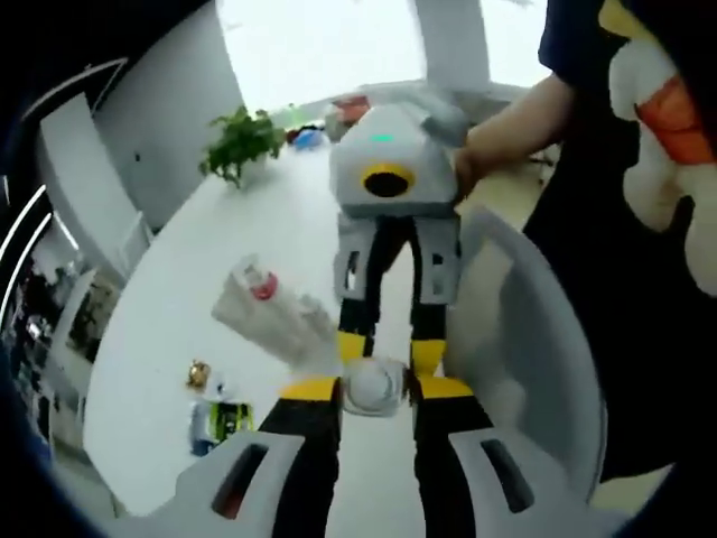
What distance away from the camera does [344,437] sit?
26.4cm

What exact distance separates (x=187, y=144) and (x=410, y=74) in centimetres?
249.3

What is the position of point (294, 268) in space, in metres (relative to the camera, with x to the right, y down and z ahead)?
(-0.151, 0.001, 0.500)

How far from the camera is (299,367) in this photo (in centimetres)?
34.7

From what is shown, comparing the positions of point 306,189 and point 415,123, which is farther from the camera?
point 306,189

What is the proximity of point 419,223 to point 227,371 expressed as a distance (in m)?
0.411

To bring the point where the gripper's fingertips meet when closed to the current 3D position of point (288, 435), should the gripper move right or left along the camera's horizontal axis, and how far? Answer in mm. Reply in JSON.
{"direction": "left", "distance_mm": 21}

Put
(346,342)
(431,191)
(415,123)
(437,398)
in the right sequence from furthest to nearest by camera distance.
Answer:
(346,342)
(431,191)
(415,123)
(437,398)

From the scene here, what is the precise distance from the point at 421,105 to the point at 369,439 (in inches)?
13.90

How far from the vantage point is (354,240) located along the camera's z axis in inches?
6.54

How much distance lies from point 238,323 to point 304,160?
0.903 metres

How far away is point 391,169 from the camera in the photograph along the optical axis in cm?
10.8

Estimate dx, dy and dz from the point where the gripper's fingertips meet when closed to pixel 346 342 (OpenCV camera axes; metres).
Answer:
(-0.009, -0.002, 0.027)

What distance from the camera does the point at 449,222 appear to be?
0.153 metres

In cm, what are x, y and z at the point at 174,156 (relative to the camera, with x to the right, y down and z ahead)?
(-228.2, -134.2, 193.8)

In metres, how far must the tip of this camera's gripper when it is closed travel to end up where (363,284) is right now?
0.053

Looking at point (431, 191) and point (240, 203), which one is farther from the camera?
point (240, 203)

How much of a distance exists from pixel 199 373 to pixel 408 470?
0.408 meters

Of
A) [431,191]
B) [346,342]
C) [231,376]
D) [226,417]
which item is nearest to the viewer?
[431,191]

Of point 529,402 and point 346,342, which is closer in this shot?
point 346,342

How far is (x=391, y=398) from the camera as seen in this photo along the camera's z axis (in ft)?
0.303

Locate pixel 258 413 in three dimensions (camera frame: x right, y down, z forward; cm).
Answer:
(-16.8, 23.0, 30.0)

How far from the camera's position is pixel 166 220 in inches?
100.30

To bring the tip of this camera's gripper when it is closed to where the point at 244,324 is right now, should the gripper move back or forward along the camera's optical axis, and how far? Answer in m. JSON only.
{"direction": "forward", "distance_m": 0.121}

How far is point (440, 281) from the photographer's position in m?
0.148

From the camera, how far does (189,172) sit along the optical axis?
7.039ft

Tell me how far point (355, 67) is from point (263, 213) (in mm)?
1897
